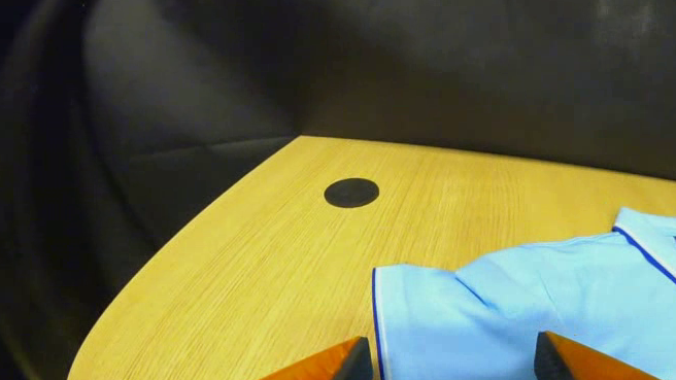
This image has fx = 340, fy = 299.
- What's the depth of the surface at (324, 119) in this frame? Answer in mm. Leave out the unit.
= 429
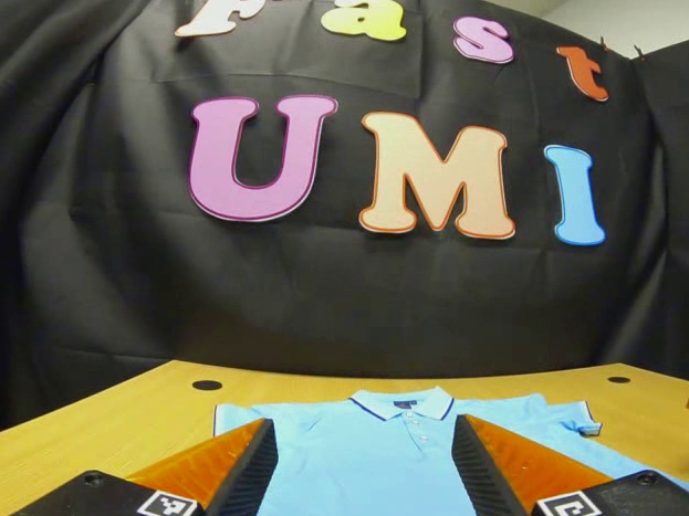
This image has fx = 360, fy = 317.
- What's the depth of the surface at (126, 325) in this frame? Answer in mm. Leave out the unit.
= 645
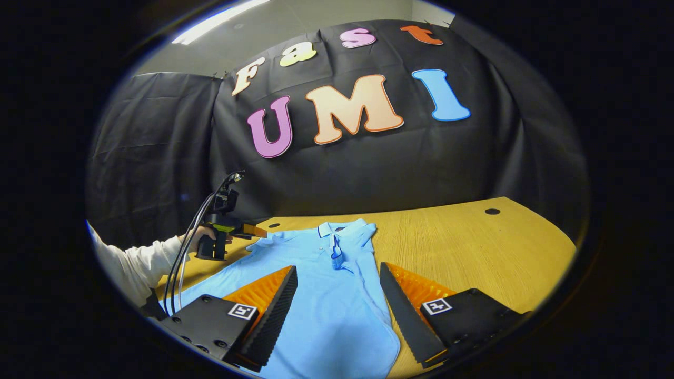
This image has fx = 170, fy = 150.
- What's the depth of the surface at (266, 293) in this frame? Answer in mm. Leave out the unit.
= 88
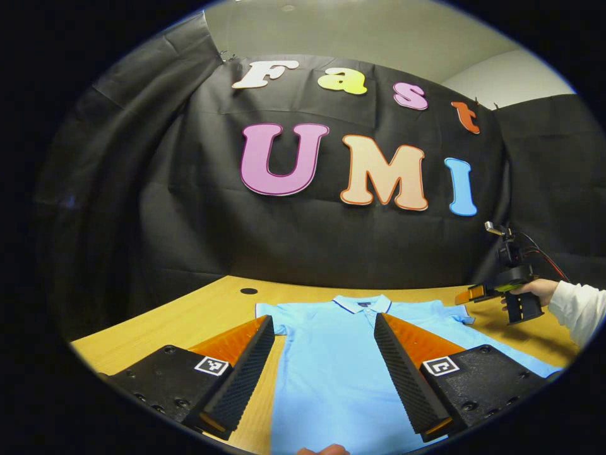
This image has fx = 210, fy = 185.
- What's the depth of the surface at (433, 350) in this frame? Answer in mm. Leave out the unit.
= 70
